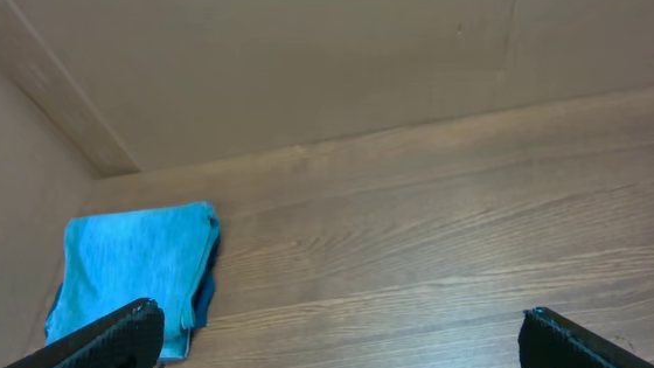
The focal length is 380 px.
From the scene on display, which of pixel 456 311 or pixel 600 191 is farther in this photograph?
pixel 600 191

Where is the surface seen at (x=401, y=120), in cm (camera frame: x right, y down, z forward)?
(16.7, -14.1, 84.6)

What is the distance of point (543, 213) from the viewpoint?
66.7 centimetres

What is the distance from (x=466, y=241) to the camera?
656 mm

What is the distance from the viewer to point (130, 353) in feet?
0.275

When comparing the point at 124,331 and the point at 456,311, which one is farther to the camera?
the point at 456,311

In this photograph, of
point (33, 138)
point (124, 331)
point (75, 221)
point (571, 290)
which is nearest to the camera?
point (124, 331)

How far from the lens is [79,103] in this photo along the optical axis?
738 mm

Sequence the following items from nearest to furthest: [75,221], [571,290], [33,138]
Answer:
1. [571,290]
2. [75,221]
3. [33,138]

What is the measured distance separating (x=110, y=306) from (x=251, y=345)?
225mm

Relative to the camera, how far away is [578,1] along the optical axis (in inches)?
26.61

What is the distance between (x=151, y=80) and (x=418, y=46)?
501mm

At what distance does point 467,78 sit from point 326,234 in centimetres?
43.5

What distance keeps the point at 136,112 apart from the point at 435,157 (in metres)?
0.609

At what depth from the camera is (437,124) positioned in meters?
0.846

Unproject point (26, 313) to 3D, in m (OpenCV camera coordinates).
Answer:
(-0.519, 0.224, 0.674)

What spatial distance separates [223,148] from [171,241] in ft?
0.924

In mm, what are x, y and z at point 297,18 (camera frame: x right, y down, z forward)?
(-50, -281, 646)

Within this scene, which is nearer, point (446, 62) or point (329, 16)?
point (329, 16)

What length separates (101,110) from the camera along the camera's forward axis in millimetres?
752

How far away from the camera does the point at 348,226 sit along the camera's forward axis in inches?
28.03

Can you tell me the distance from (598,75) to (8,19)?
3.622 ft

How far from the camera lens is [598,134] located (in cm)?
76.0
